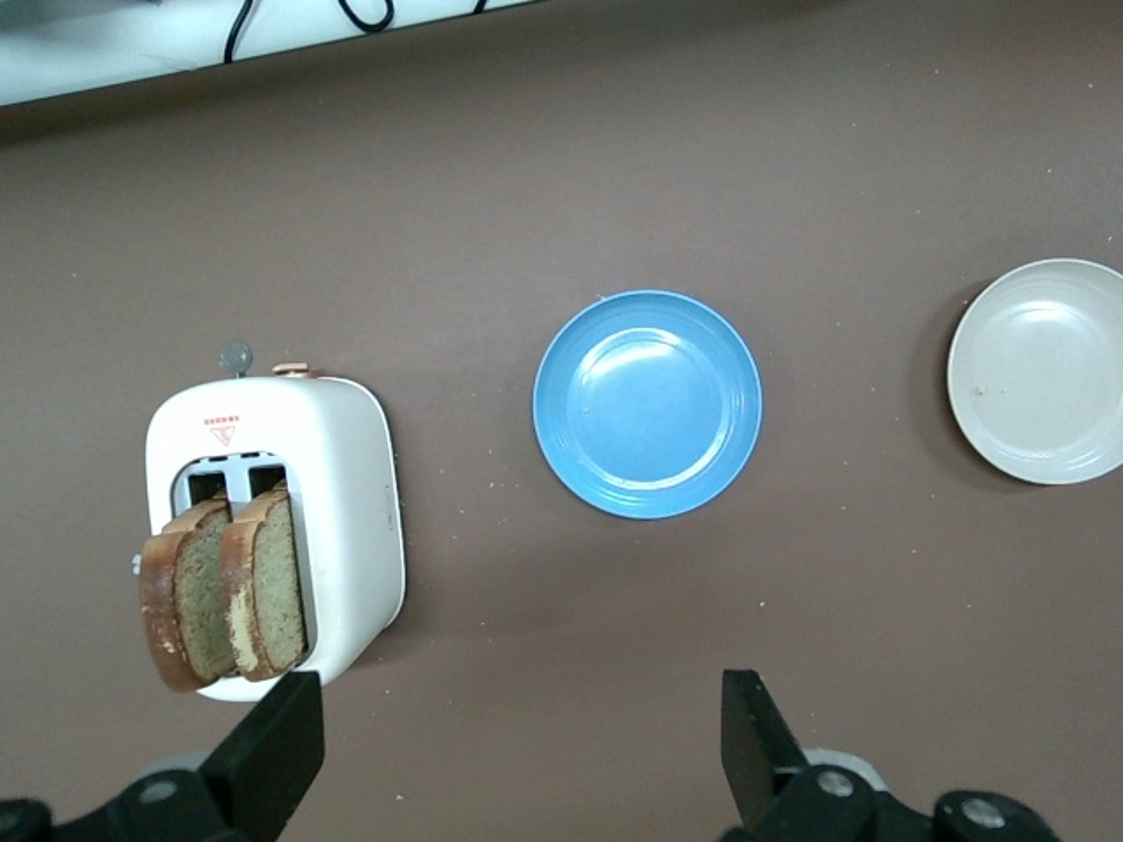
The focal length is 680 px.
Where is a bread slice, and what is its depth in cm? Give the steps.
Position in the image: (181, 574)
Opposite edges: (183, 512), (189, 689)
Span in pixels = √((189 − 183)² + (689 − 512)²) = 177 px
True span ≈ 10.6 cm
Distance from the camera = focal length × true span / span in pixels = 680 × 10.6 / 177 = 40.7 cm
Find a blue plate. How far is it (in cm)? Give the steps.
Position in the image: (650, 381)
Opposite edges: (534, 405), (760, 405)
Span in pixels = 760 − 534 = 226 px
True span ≈ 19.7 cm
Distance from the camera = focal length × true span / span in pixels = 680 × 19.7 / 226 = 59.3 cm
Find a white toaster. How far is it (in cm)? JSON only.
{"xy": [248, 434], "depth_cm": 45.2}
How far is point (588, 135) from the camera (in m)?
0.604
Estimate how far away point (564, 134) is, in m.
0.604
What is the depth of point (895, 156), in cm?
60.6
